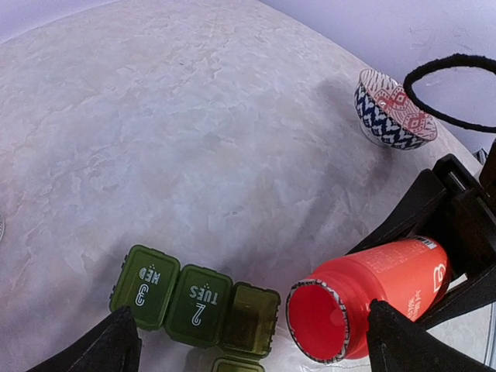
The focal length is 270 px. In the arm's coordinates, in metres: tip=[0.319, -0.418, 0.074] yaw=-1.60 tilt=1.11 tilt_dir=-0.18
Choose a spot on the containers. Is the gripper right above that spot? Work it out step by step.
Containers: pixel (194, 298)
Where the gripper would land: (228, 332)
Error right in the picture ≈ -0.019 m
Error up in the picture ≈ 0.016 m
Picture right, in the arm's axes = (cos(yaw), sin(yaw)) = (cos(-1.60), sin(-1.60)) = (-0.029, -1.000)
Picture up, in the arm's axes = (-sin(yaw), cos(yaw)) = (1.000, -0.029)
Move = error right × picture right + error up × picture up = -0.019 × (-0.029, -1.000) + 0.016 × (1.000, -0.029) = (0.017, 0.019) m
Target = tip + move = (0.319, -0.418) + (0.017, 0.019) = (0.336, -0.399) m
Length of the move = √(0.017² + 0.019²) = 0.025 m
Lined up (within 0.02 m)? 0.025 ≥ 0.02, so no
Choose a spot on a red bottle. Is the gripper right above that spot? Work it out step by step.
Red bottle: pixel (364, 298)
Where the gripper would land: (228, 332)
Error right in the picture ≈ 0.044 m
Error up in the picture ≈ 0.005 m
Picture right, in the arm's axes = (cos(yaw), sin(yaw)) = (cos(-1.60), sin(-1.60)) = (-0.029, -1.000)
Picture up, in the arm's axes = (-sin(yaw), cos(yaw)) = (1.000, -0.029)
Move = error right × picture right + error up × picture up = 0.044 × (-0.029, -1.000) + 0.005 × (1.000, -0.029) = (0.004, -0.044) m
Target = tip + move = (0.319, -0.418) + (0.004, -0.044) = (0.323, -0.462) m
Length of the move = √(0.004² + (-0.044)²) = 0.044 m
Lined up (within 0.02 m)? 0.044 ≥ 0.02, so no
